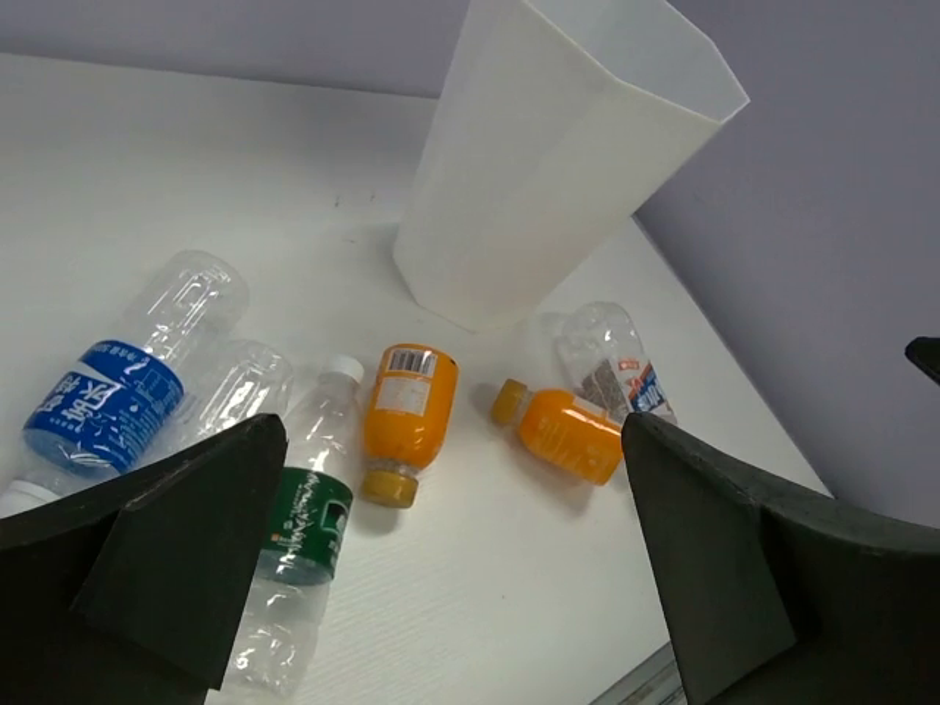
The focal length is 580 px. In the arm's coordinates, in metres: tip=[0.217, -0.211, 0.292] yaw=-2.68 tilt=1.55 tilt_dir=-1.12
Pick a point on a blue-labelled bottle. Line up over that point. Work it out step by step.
Blue-labelled bottle: at (103, 404)
Going straight down, the gripper lands at: (274, 642)
Offset right in the picture ~ -0.128 m
Offset up in the picture ~ 0.105 m
Picture right, in the arm's axes = (cos(yaw), sin(yaw)) = (cos(-2.68), sin(-2.68)) = (-0.895, -0.445)
Picture up, in the arm's axes = (-sin(yaw), cos(yaw)) = (0.445, -0.895)
Move = offset right * picture right + offset up * picture up = -0.128 * (-0.895, -0.445) + 0.105 * (0.445, -0.895) = (0.161, -0.037) m
New position = tip + move = (0.217, -0.211) + (0.161, -0.037) = (0.378, -0.248) m
Length of the move = sqrt(0.161**2 + (-0.037)**2) = 0.165 m
Lined up to begin with (within 0.02 m)? 0.165 >= 0.02, so no
